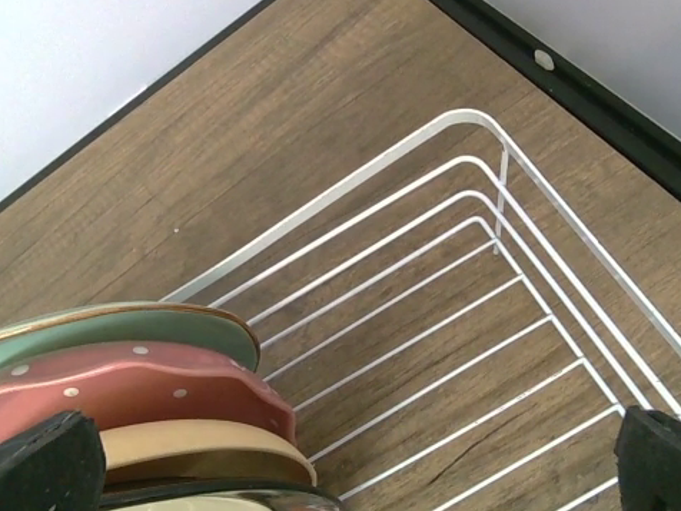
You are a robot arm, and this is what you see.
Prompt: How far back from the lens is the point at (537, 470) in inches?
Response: 12.6 in

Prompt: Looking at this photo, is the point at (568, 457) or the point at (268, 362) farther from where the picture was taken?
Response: The point at (268, 362)

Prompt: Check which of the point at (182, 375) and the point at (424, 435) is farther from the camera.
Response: The point at (424, 435)

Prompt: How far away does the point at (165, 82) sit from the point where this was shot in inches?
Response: 23.4 in

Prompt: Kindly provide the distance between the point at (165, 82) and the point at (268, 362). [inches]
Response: 13.8 in

